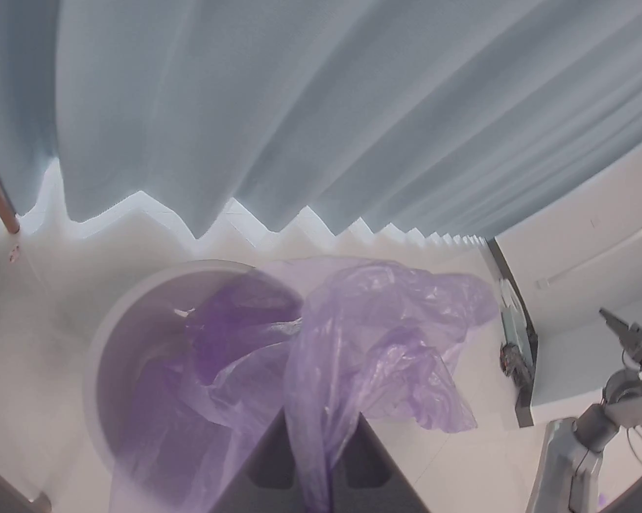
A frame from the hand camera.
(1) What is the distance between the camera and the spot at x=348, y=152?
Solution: Approximately 0.330 m.
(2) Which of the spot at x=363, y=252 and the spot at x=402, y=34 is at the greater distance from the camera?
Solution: The spot at x=363, y=252.
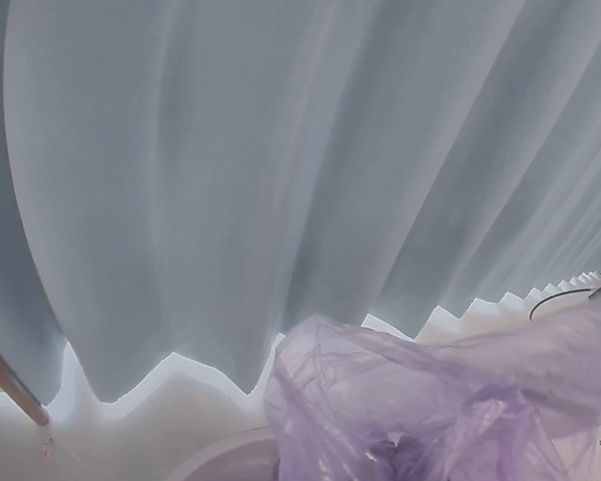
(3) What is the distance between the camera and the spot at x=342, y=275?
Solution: Approximately 0.369 m.
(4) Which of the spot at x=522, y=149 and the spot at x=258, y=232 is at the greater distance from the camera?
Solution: The spot at x=522, y=149.
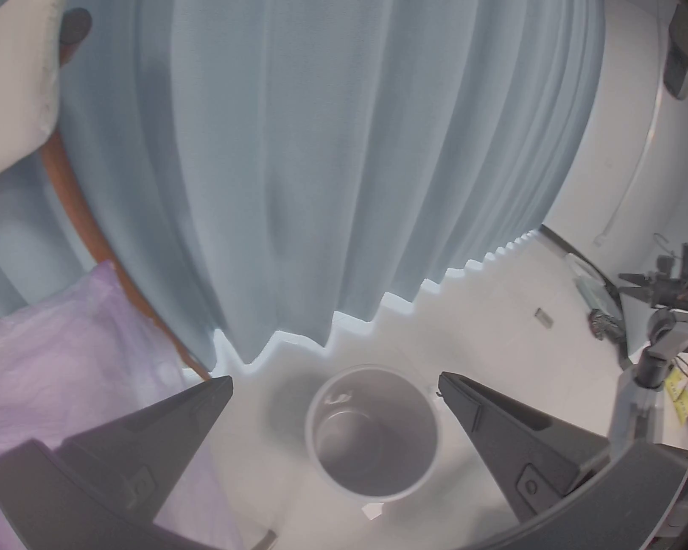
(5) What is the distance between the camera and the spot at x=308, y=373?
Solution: Approximately 0.604 m.
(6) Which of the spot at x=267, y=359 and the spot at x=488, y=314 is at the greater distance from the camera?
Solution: The spot at x=488, y=314.
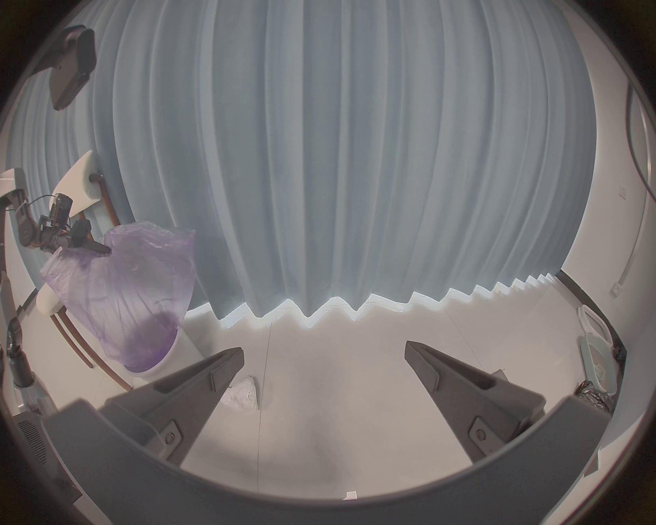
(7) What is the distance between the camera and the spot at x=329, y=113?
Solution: Approximately 0.365 m.
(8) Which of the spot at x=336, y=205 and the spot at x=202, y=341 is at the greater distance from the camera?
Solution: The spot at x=202, y=341.
